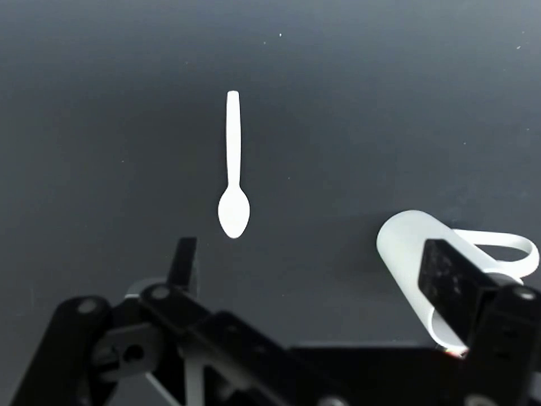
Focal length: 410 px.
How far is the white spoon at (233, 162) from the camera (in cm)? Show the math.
Real size: about 15.3 cm
Opposite edges: (233, 91), (233, 238)
Size in pixels = 238 - 91 = 147 px
Distance = focal length * real size / size in pixels = 410 * 15.3 / 147 = 42.7 cm
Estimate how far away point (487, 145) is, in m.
0.420
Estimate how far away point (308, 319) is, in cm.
49.7
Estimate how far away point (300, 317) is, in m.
0.495
